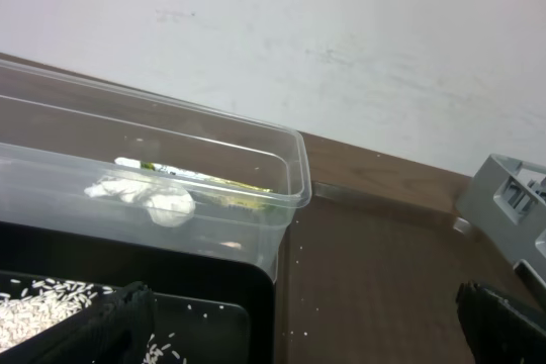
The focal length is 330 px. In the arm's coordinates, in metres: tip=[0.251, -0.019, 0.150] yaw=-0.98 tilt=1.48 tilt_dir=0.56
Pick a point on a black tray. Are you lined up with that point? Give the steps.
Black tray: pixel (26, 253)
Where the gripper would land if it went straight down: below the image
Offset right in the image ≈ -0.165 m
Offset up in the image ≈ 0.112 m
Image right, in the arm's axes = (cos(yaw), sin(yaw)) = (cos(-0.98), sin(-0.98)) = (0.557, -0.830)
Image up, in the arm's axes = (-sin(yaw), cos(yaw)) = (0.830, 0.557)
Move = offset right · image right + offset up · image up = -0.165 · (0.557, -0.830) + 0.112 · (0.830, 0.557) = (0.001, 0.199) m
Goal = tip + move = (0.251, -0.019) + (0.001, 0.199) = (0.252, 0.180) m
Distance to move = √(0.001² + 0.199²) = 0.199 m
Lined up (within 0.02 m)? 0.199 ≥ 0.02, so no
